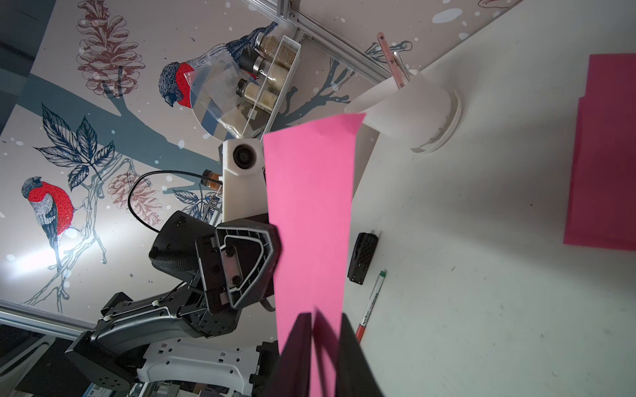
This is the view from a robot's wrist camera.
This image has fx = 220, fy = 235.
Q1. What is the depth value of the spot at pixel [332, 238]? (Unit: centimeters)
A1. 7.6 centimeters.

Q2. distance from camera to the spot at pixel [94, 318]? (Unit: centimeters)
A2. 66.0 centimeters.

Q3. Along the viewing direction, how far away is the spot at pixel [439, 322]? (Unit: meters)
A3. 0.287 meters.

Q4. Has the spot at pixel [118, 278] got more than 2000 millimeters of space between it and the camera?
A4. No.

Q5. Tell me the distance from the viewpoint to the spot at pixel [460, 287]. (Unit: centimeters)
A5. 27.9 centimeters.

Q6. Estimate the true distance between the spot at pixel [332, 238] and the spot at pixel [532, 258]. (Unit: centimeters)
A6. 25.8 centimeters.

